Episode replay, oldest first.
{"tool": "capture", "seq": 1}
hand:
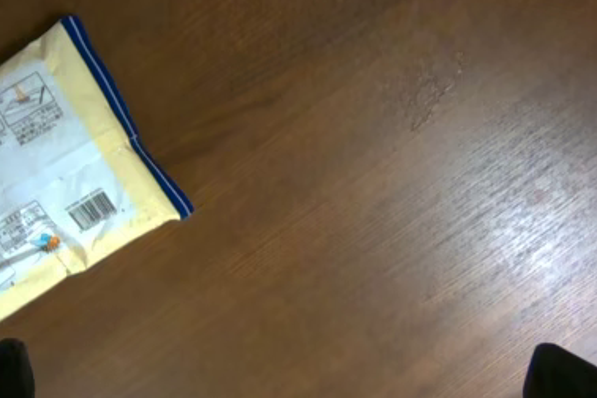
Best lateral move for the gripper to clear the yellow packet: right.
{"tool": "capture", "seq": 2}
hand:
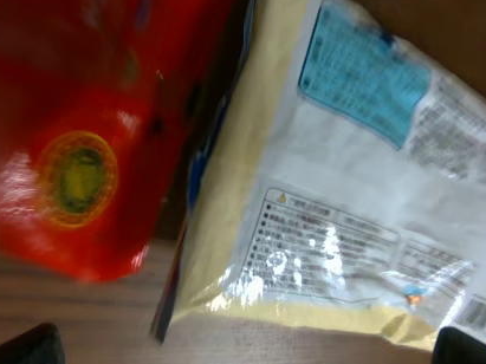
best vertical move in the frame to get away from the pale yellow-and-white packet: down
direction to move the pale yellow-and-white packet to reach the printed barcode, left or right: right
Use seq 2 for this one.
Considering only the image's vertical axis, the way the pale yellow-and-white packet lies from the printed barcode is up.
